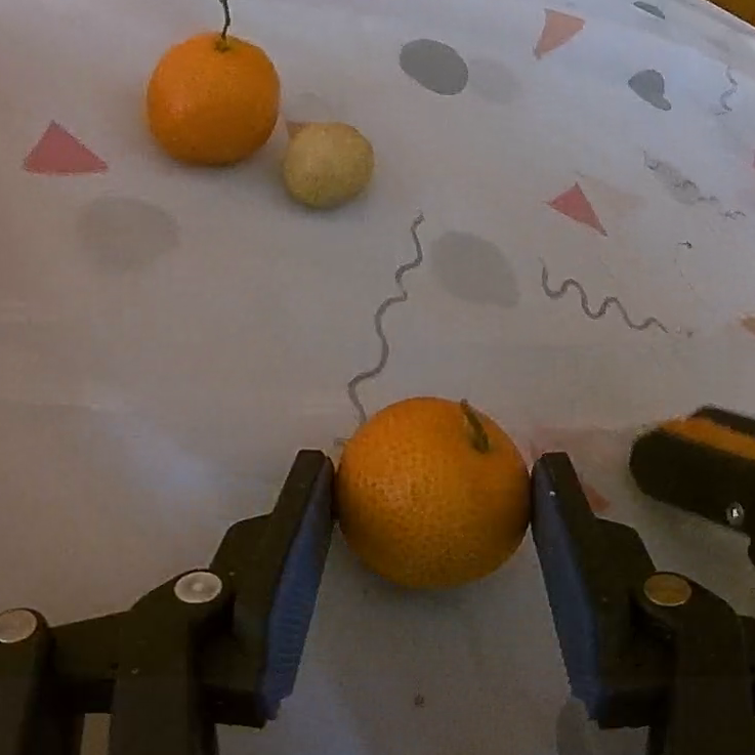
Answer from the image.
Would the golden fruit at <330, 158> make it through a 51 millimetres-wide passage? Yes
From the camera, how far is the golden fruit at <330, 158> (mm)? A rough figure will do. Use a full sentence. Seen from the camera, the golden fruit at <330, 158> lies at a depth of 171 millimetres.
